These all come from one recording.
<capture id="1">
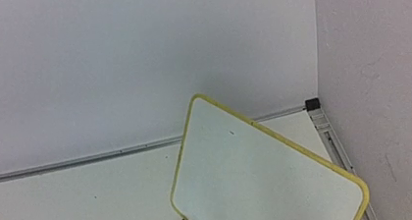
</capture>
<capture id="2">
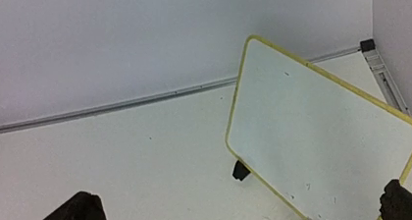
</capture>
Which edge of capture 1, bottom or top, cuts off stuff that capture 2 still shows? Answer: Bottom.
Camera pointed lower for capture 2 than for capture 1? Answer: Yes.
